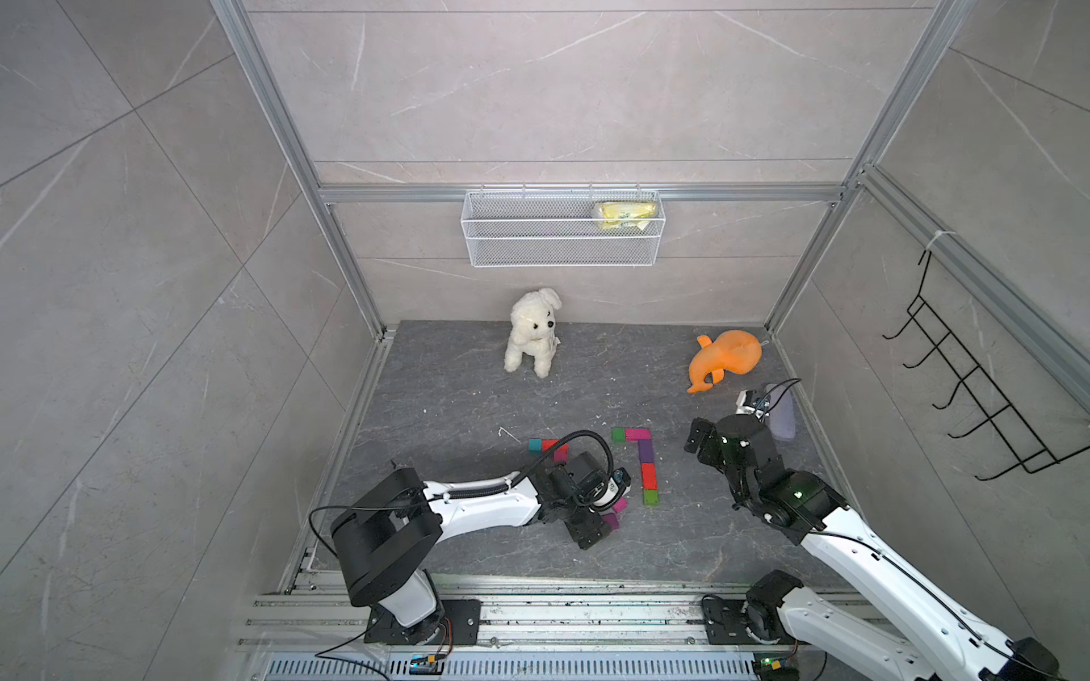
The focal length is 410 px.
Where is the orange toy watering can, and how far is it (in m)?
(735, 352), 1.082 m
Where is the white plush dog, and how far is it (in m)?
(533, 324), 0.987 m
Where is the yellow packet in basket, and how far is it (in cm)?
(615, 214), 86.8 cm
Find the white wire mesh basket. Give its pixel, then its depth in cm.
(501, 219), 93.8 cm
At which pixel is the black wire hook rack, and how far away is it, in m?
(1030, 452), 0.601 m
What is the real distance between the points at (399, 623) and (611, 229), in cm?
81.8
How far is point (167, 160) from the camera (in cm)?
60.1
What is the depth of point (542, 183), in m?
0.931
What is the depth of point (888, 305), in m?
0.860
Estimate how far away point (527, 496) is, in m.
0.585
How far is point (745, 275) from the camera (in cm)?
113.6
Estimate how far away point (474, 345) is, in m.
1.194
